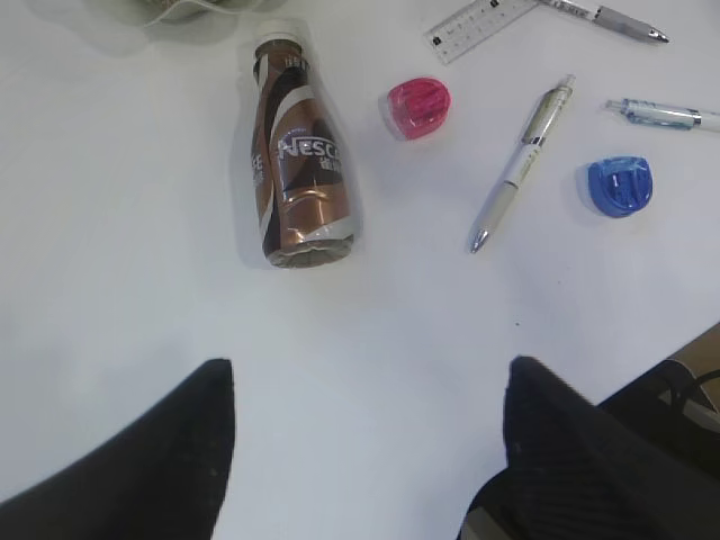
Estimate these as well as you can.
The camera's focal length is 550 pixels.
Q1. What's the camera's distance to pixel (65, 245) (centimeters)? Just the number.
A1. 38.4

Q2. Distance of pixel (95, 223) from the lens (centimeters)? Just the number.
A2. 38.7

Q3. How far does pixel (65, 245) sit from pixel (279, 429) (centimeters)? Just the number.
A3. 19.3

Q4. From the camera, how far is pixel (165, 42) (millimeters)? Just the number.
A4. 413

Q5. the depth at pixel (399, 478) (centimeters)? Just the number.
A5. 35.3

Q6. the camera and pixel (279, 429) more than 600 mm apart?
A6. no

